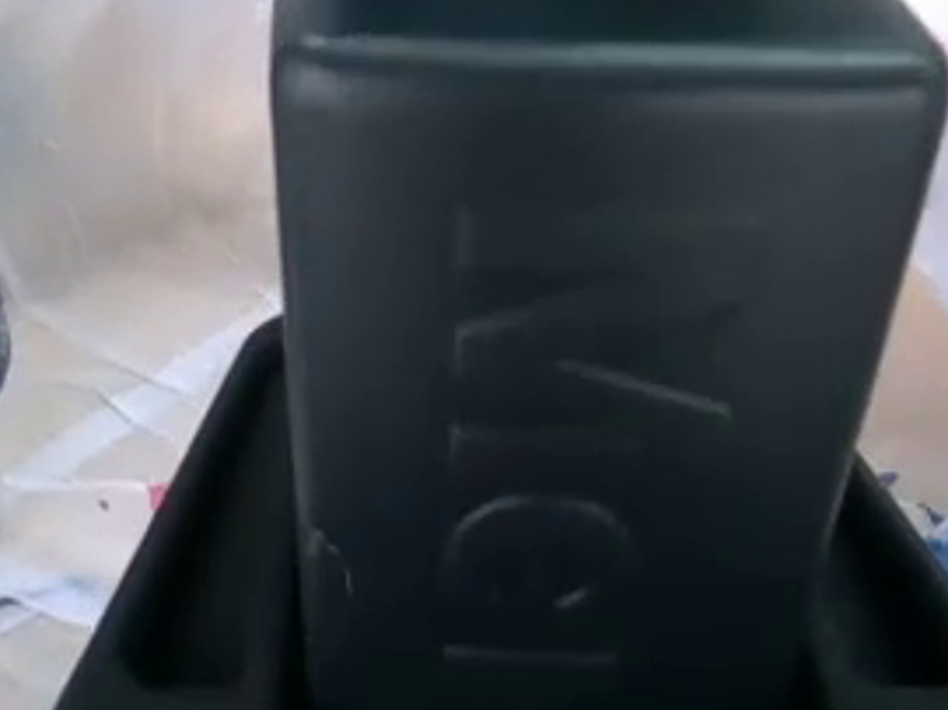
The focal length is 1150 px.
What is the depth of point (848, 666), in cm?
8.0
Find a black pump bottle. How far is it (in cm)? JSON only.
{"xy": [610, 82], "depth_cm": 5.5}
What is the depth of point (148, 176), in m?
0.233
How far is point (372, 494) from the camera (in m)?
0.068
